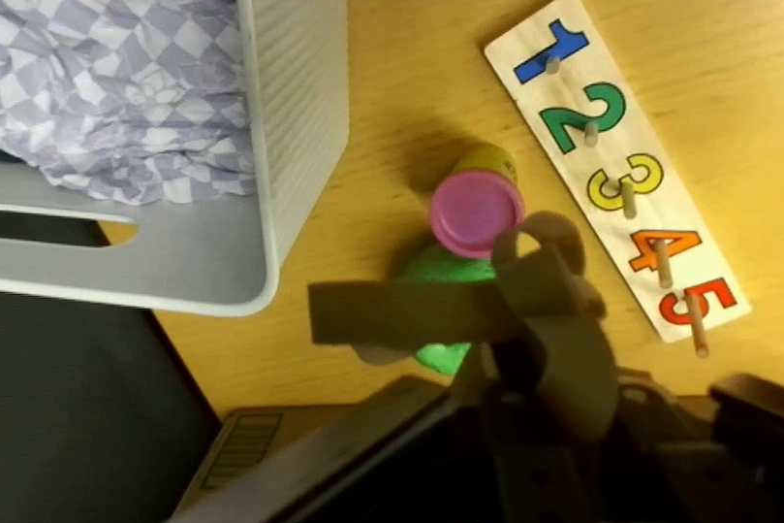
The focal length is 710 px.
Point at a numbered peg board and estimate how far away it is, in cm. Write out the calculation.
Pixel: (618, 170)
Edge pixels: (574, 199), (664, 148)
Size in pixels = sqrt((664 - 574)^2 + (199 - 148)^2) = 103 px
Real size: about 5.6 cm
Depth = focal length * real size / size in pixels = 710 * 5.6 / 103 = 38.6 cm
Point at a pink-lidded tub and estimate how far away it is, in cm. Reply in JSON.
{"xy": [478, 214], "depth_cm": 38.2}
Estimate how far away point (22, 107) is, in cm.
35.3
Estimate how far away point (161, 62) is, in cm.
33.5
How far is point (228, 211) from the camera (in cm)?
37.7
